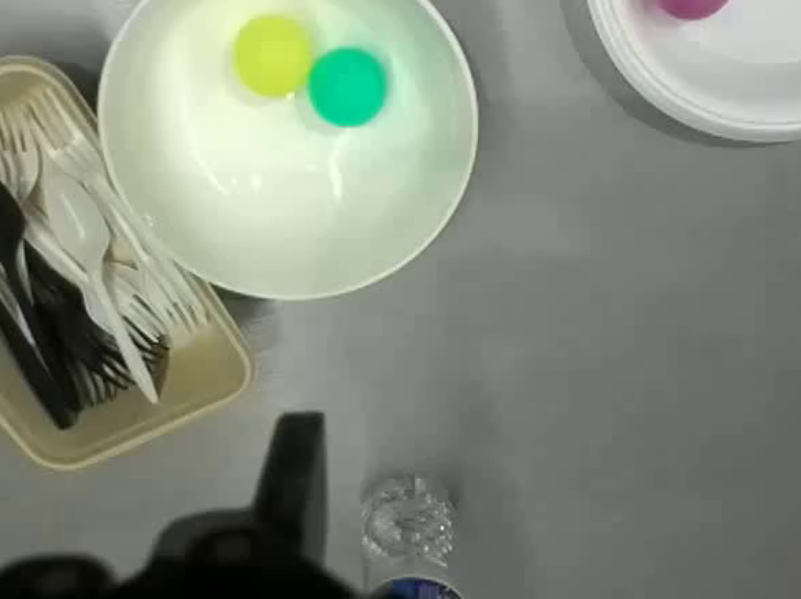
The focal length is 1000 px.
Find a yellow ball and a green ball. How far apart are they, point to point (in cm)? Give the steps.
Yellow ball: pixel (274, 52), depth ~ 49.0 cm
Green ball: pixel (347, 80), depth ~ 49.2 cm
Offset across the image ~ 3.7 cm
Depth offset = 49.2 - 49.0 = 0.2 cm
Total distance = sqrt(offset across the image**2 + depth offset**2) = sqrt(3.7**2 + 0.2**2) = 3.7 cm
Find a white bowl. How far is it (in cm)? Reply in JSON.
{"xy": [292, 207], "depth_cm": 54.3}
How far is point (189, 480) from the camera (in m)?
0.667
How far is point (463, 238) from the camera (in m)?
0.586
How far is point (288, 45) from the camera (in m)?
0.489
